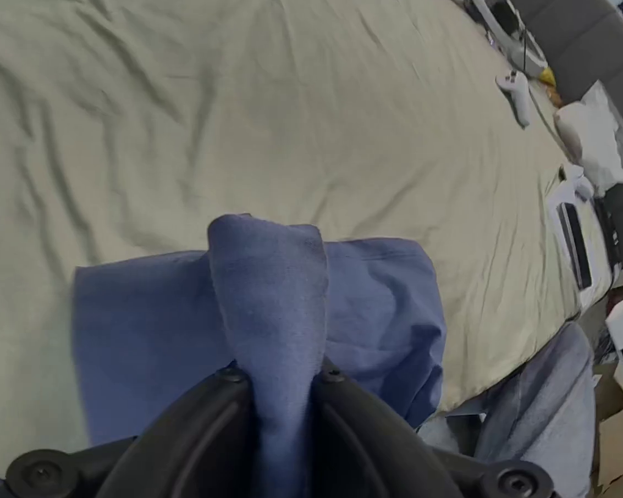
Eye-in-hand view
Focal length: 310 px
1. From where the camera is, is the spot at (56, 29) the more distant one compared to the spot at (447, 139)? Yes or no?
No.
2. Is the spot at (229, 76) out past 40 cm from the camera? Yes or no?
No.
3. What's the distance from my viewpoint to the spot at (33, 364)? In centimetres, please. Digits only.
14.4
4. What is the depth value of the spot at (16, 281)? In centimetres, please. Digits only.
15.1
5. What distance is there between the spot at (293, 101) and the spot at (447, 139)? In centimetres, please. Digits only.
20.6
6. Let me know the depth of the spot at (169, 162). In centimetres, please. Digits only.
21.6
